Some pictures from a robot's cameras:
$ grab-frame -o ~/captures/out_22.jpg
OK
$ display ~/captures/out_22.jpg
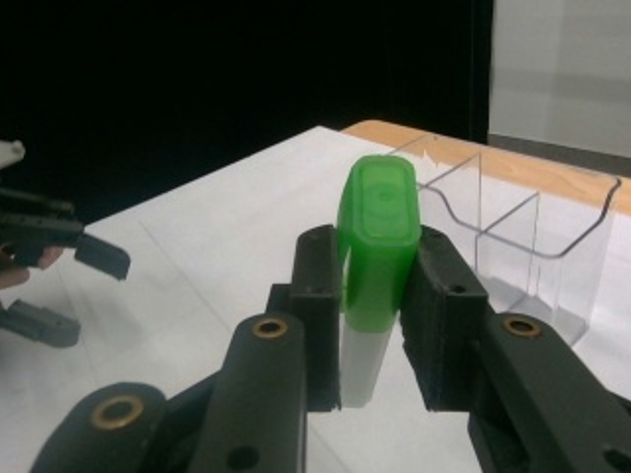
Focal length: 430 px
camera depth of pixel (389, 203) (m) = 0.093
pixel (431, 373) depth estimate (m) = 0.079
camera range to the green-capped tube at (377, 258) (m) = 0.089
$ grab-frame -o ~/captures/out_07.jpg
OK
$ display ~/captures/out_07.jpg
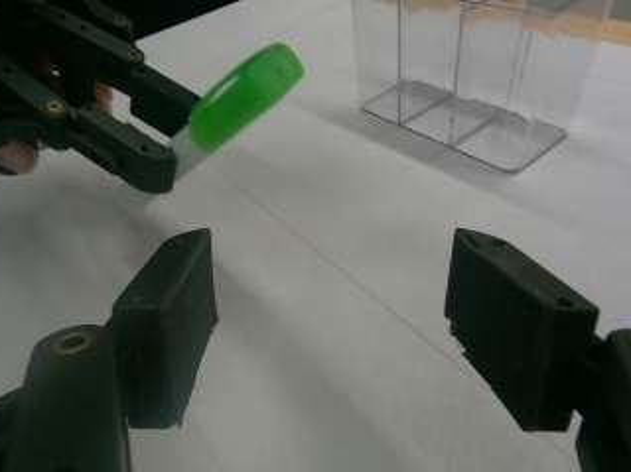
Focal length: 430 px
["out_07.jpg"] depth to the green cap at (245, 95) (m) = 0.136
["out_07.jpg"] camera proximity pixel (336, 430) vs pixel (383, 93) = pixel (336, 430)
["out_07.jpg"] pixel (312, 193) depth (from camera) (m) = 0.251
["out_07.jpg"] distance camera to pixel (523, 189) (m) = 0.232
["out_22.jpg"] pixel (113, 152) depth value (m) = 0.896
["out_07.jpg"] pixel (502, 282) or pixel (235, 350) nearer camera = pixel (502, 282)
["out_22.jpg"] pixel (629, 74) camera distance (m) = 1.379
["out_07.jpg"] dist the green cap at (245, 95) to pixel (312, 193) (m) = 0.119
